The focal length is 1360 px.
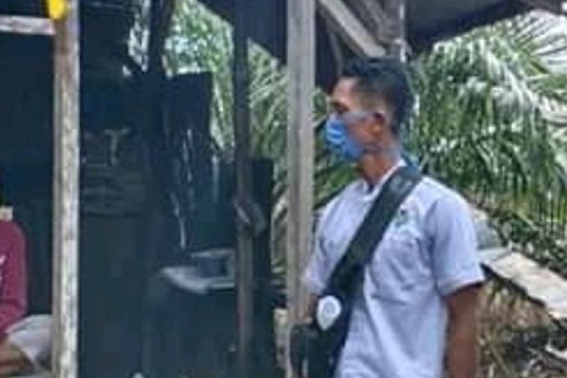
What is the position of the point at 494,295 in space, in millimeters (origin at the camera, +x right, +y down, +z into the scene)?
(1391, 706, 9062)

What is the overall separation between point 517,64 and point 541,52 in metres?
0.39

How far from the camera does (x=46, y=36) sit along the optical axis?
20.3 feet

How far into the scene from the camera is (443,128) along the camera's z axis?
937 cm

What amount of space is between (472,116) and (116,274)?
9.68 feet

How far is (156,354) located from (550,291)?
276cm

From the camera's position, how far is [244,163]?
7.34m

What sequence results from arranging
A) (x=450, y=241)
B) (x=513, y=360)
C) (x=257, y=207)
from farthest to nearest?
(x=513, y=360)
(x=257, y=207)
(x=450, y=241)

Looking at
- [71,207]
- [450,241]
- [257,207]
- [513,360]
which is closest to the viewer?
[450,241]

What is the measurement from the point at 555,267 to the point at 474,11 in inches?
86.8

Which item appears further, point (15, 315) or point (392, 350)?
point (15, 315)

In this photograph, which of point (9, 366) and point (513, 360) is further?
point (513, 360)

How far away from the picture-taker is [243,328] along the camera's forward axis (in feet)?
23.4

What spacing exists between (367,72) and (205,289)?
12.0 ft

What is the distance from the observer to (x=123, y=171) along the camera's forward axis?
25.3 feet

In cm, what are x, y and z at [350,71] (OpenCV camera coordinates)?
(20, -35, 405)

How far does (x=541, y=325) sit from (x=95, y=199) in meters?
3.37

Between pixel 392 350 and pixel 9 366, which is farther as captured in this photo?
pixel 9 366

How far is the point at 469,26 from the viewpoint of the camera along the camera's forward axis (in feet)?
25.1

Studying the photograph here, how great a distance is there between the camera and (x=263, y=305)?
721 centimetres

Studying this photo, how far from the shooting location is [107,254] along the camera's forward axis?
25.1 feet

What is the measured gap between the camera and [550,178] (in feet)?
30.8

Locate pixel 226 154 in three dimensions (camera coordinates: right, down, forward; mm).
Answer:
(-331, -199, 7834)
